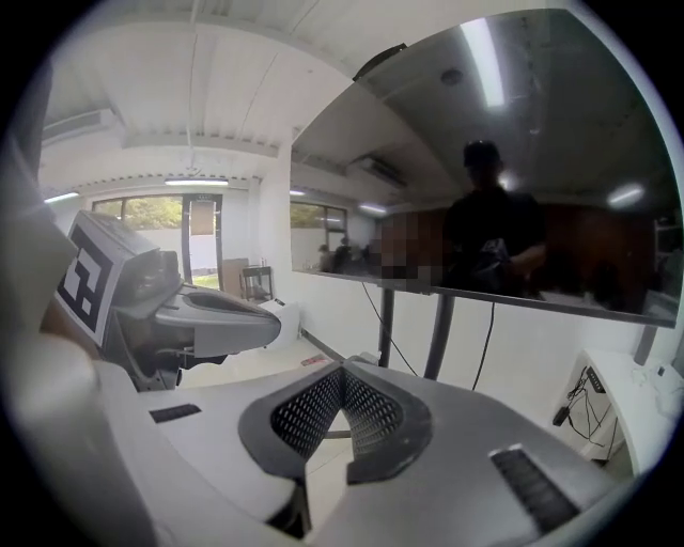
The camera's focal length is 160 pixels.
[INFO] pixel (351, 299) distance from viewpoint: 51.7 in
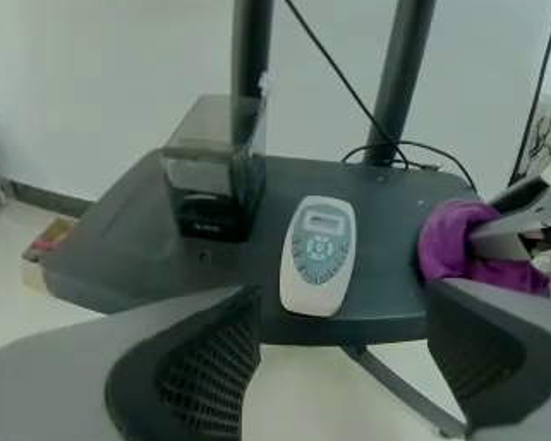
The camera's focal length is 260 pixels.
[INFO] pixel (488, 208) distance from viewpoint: 7.3 in
